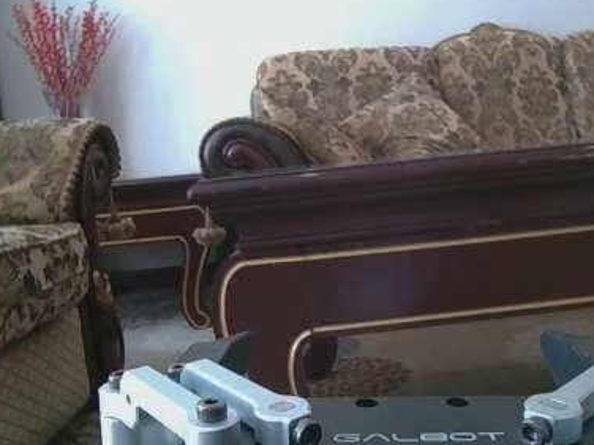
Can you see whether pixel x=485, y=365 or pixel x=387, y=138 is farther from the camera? pixel x=387, y=138
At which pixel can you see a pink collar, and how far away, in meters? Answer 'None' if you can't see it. None
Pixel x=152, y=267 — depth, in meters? about 2.85 meters
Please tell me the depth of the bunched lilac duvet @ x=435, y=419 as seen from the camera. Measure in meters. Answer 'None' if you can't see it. None
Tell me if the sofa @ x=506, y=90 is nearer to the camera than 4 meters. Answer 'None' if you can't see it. yes
